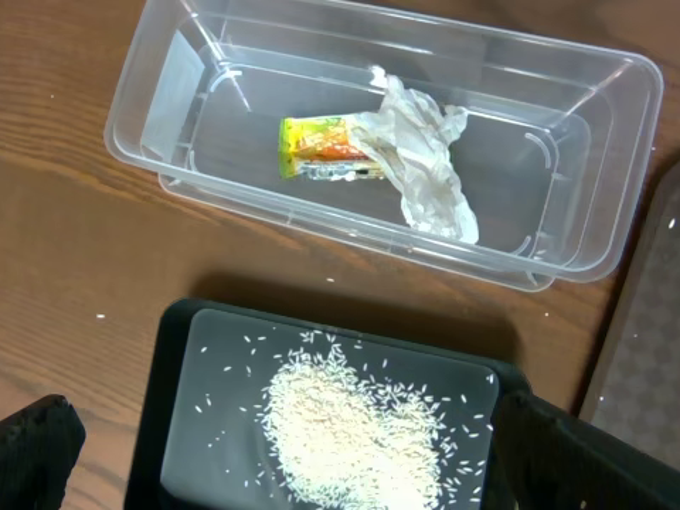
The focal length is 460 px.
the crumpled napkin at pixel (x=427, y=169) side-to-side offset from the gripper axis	Right: 10.2 centimeters.
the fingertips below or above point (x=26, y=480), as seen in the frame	Above.
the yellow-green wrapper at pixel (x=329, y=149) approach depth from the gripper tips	28.3 centimeters.
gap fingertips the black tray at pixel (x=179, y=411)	31.8 centimeters.
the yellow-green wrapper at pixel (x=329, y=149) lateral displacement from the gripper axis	Right: 3.7 centimeters.
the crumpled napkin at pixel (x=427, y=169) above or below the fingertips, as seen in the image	Above.
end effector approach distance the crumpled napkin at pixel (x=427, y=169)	24.3 centimeters.
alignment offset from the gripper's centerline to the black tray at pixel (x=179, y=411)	Left: 8.5 centimeters and down: 21.5 centimeters.
